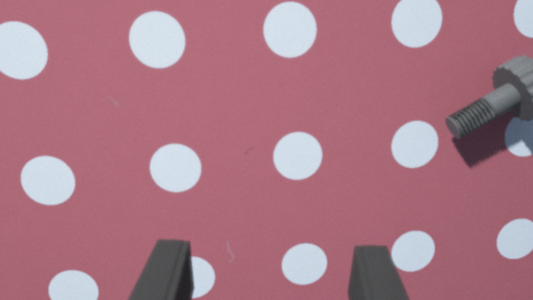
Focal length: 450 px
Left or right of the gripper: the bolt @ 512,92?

right

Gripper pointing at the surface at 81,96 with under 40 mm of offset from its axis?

no

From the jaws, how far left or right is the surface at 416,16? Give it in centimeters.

4.3 cm right

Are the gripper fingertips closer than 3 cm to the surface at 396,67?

no

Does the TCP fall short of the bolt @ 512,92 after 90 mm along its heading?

no

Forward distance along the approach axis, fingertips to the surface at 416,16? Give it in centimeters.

6.3 cm

